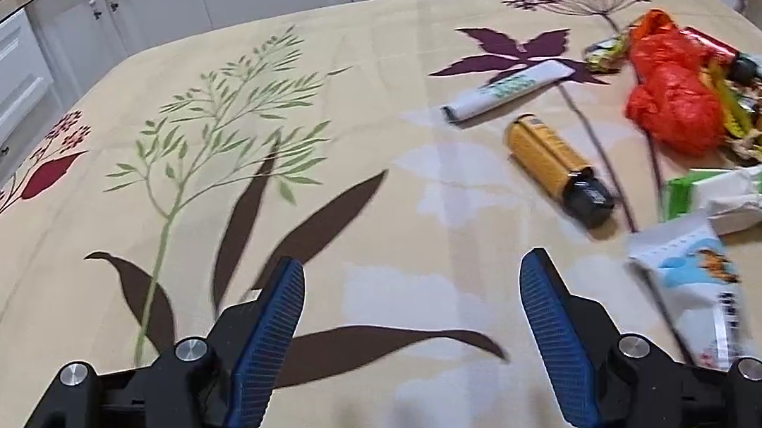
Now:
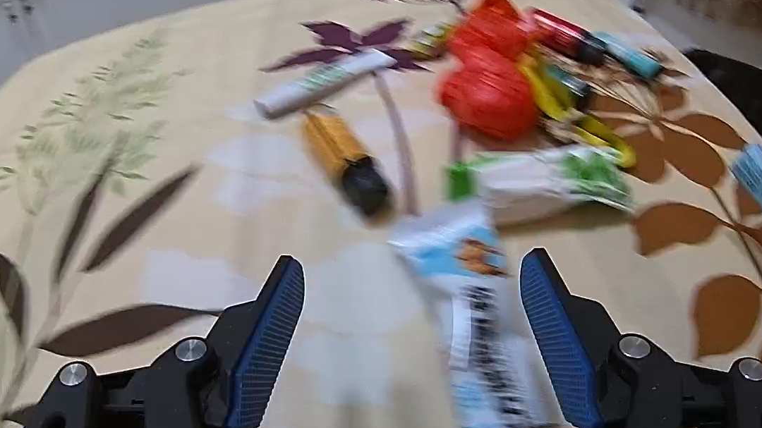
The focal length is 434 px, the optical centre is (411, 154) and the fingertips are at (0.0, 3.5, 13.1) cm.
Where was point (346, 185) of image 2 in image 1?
[569, 196]
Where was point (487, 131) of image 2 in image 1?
[682, 146]
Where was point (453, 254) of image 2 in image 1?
[697, 264]
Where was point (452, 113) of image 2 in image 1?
[641, 127]
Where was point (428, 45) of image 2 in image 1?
[605, 58]
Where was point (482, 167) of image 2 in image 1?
[697, 181]
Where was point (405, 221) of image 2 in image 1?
[629, 232]
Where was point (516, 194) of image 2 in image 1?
[729, 207]
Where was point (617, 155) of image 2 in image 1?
out of view
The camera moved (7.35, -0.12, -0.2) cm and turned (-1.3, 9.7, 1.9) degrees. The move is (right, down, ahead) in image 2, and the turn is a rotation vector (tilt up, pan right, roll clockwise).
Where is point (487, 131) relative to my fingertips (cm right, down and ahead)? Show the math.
Match in image 1: (682, 146)
Lens distortion: too large to triangulate
Depth ≈ 23.7 cm
Right of the camera = (x - centre x) * depth / focal length = (487 - 411) * 23.7 / 434 = 4.2 cm
Down from the camera = (y - centre y) * depth / focal length = (131 - 154) * 23.7 / 434 = -1.3 cm
Offset = (right, down, depth) - fingertips = (4.2, -1.3, 23.7) - (0.0, 3.5, 13.1) = (4.2, -4.8, 10.6) cm
Between the fingers? no
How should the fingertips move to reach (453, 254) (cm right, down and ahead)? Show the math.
Match in image 1: (697, 264)
Lens distortion: too large to triangulate
Depth ≈ 16.1 cm
Right of the camera = (x - centre x) * depth / focal length = (453 - 411) * 16.1 / 434 = 1.6 cm
Down from the camera = (y - centre y) * depth / focal length = (254 - 154) * 16.1 / 434 = 3.7 cm
Offset = (right, down, depth) - fingertips = (1.6, 3.7, 16.1) - (0.0, 3.5, 13.1) = (1.6, 0.2, 3.0) cm
Between the fingers? no
